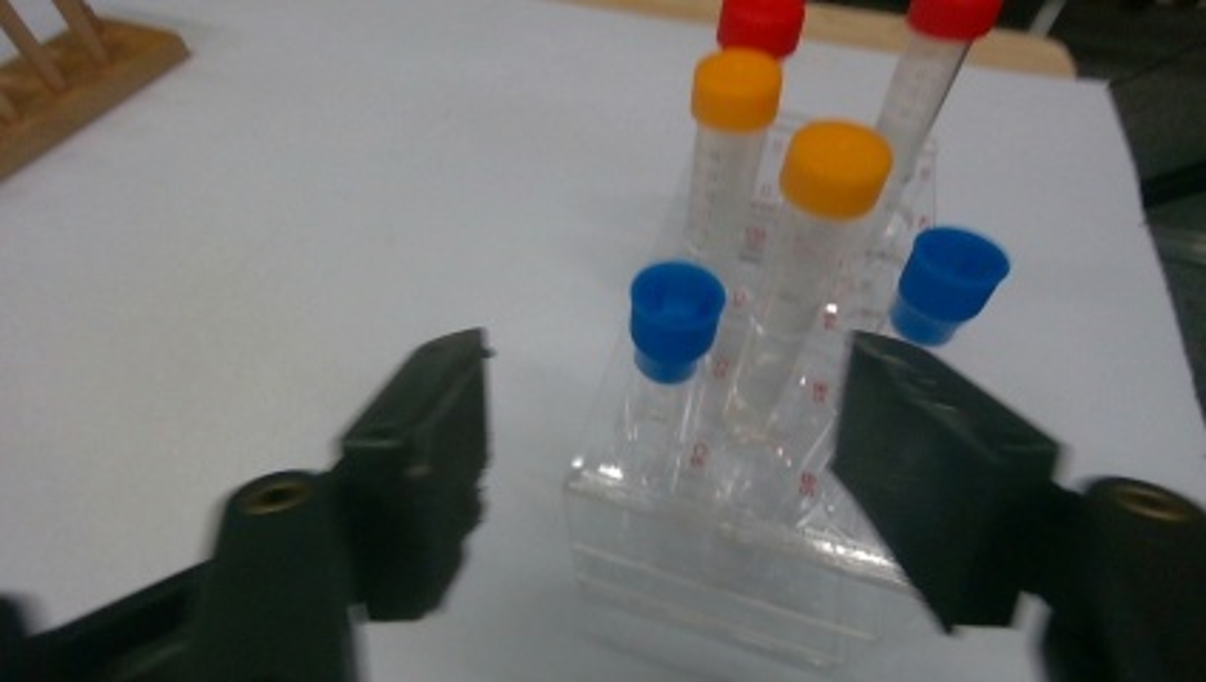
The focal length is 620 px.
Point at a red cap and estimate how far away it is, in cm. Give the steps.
Pixel: (769, 35)
Edges: (718, 29), (800, 29)
Apparent size = 800 − 718 = 82 px
True size ≈ 2.0 cm
Distance from the camera = focal length × true size ÷ apparent size = 620 × 2.0 ÷ 82 = 15.1 cm
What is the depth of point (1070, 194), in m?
0.298
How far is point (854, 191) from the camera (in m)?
0.122
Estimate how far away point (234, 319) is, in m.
0.255
